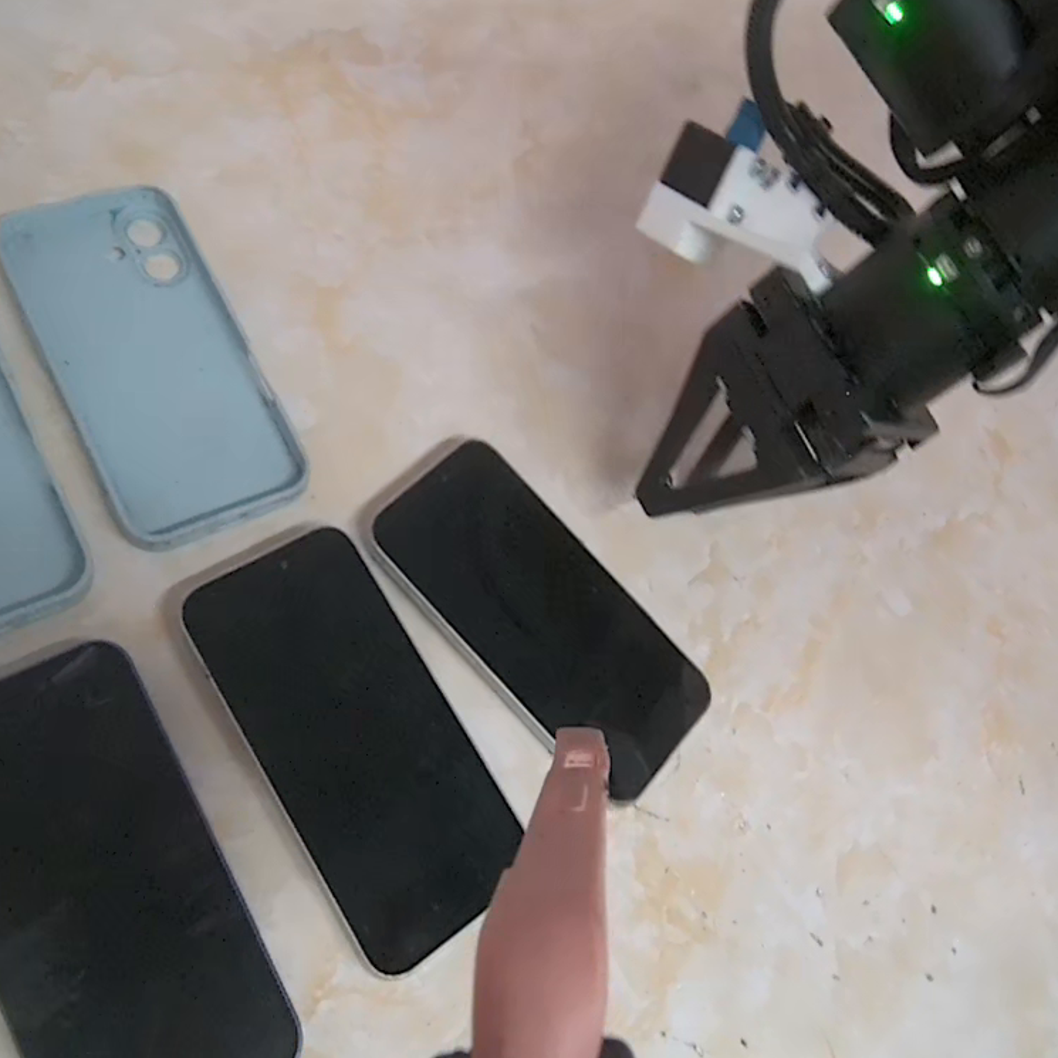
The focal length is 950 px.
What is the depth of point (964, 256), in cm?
31.5
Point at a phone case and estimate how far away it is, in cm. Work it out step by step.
Location: (191, 443)
Edges: (77, 199), (228, 526)
Apparent span = √((228 − 77)² + (526 − 199)²) = 360 px
True span ≈ 15.2 cm
Distance = focal length × true span / apparent span = 950 × 15.2 / 360 = 40.1 cm
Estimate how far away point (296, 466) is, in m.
0.384
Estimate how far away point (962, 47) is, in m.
0.291
